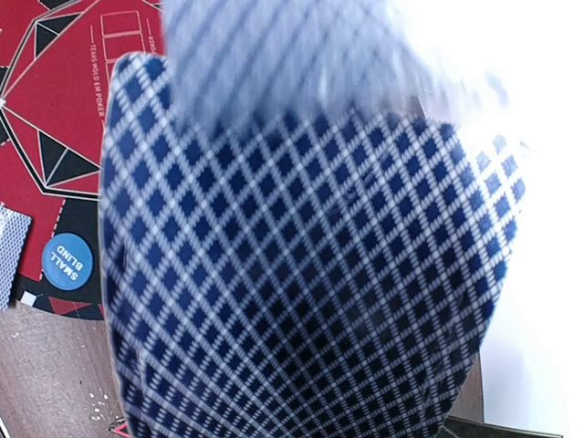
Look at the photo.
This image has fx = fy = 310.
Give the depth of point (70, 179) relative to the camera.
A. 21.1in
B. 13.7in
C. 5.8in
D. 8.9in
D

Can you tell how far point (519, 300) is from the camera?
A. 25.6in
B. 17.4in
B

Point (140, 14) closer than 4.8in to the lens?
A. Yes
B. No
B

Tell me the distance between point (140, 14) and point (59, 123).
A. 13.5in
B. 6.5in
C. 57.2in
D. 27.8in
B

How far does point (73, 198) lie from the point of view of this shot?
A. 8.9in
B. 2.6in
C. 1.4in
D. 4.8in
A

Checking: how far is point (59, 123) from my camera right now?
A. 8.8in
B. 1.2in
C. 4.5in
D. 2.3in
A

